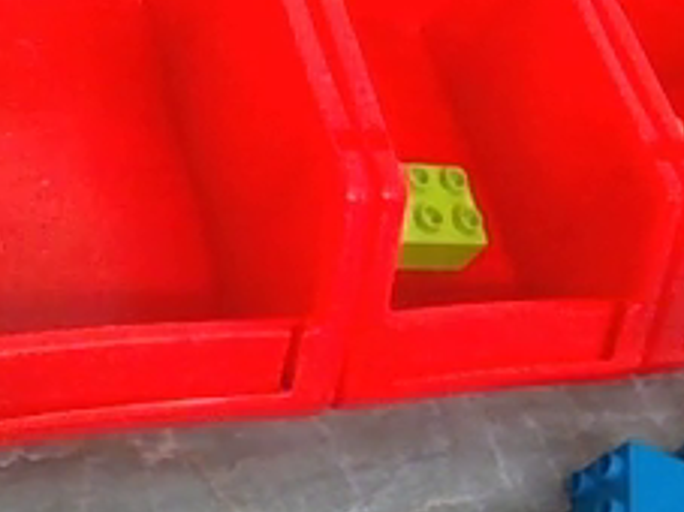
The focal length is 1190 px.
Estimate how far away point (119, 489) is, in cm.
32.0
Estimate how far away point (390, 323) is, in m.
0.333
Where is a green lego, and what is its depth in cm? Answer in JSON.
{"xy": [441, 212], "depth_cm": 40.0}
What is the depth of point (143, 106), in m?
0.391
